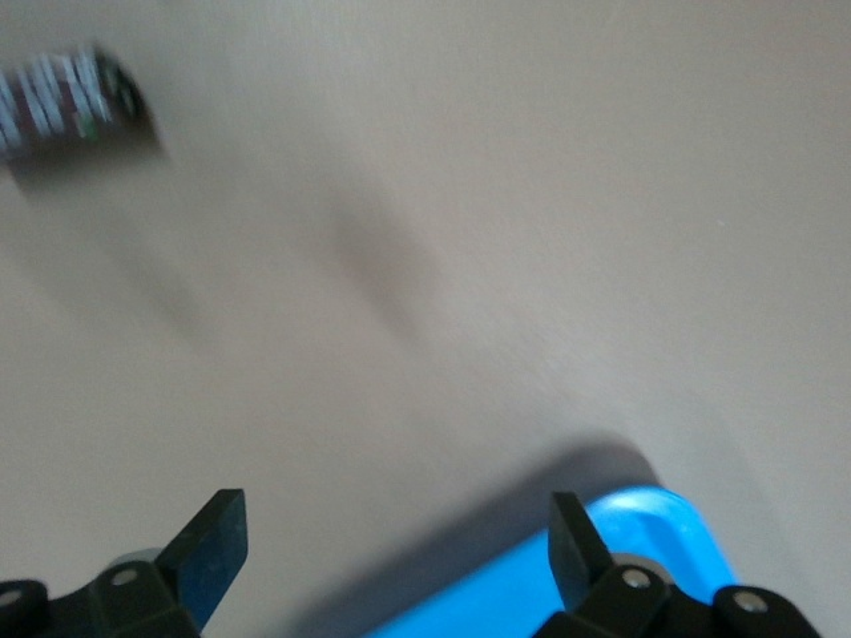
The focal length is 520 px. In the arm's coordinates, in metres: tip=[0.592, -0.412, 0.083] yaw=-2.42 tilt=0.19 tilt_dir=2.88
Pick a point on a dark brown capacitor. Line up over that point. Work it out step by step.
Dark brown capacitor: at (63, 100)
Going straight down, the gripper lands at: (388, 408)
Offset right in the picture ≈ -0.109 m
Offset up in the picture ≈ 0.135 m
Picture right, in the arm's axes = (cos(yaw), sin(yaw)) = (cos(-2.42), sin(-2.42)) = (-0.751, -0.661)
Picture up, in the arm's axes = (-sin(yaw), cos(yaw)) = (0.661, -0.751)
Move = offset right * picture right + offset up * picture up = -0.109 * (-0.751, -0.661) + 0.135 * (0.661, -0.751) = (0.171, -0.029) m
Goal = tip + move = (0.592, -0.412) + (0.171, -0.029) = (0.763, -0.441) m
Distance to move = sqrt(0.171^2 + (-0.029)^2) = 0.173 m
Already lined up (within 0.02 m)? 0.173 >= 0.02, so no
